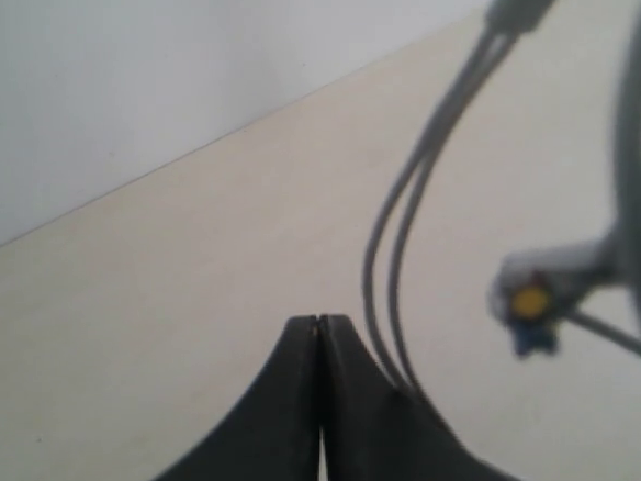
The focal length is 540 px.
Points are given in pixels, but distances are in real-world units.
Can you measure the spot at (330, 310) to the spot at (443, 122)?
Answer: 28.0 cm.
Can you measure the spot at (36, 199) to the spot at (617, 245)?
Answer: 55.6 cm.
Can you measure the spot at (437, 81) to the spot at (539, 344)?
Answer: 37.1 cm.
